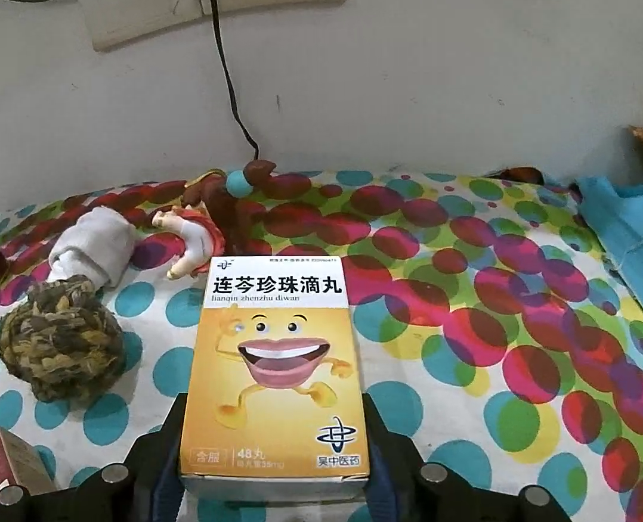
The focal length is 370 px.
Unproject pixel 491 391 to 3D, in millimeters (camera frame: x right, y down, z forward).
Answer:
(65, 46, 121)

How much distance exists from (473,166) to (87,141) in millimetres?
276

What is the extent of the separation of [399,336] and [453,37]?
0.172 m

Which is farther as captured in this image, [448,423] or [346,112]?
[346,112]

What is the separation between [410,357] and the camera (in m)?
0.135

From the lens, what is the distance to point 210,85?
0.205m

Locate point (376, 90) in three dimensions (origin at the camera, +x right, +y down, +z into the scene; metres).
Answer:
(0.035, -0.104, 0.206)

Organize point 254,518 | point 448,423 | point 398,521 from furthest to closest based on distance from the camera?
point 448,423 → point 254,518 → point 398,521

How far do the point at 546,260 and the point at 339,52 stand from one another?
0.524 feet

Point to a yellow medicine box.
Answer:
(274, 369)

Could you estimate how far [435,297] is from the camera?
0.156 meters

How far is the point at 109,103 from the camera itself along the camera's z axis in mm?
207

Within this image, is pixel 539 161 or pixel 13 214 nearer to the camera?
pixel 539 161

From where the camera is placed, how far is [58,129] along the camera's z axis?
21.5 cm

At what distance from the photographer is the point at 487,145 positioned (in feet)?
0.733

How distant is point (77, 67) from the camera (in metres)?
0.185

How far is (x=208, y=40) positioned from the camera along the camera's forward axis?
0.184 meters

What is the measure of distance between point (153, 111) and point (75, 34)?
0.083 m
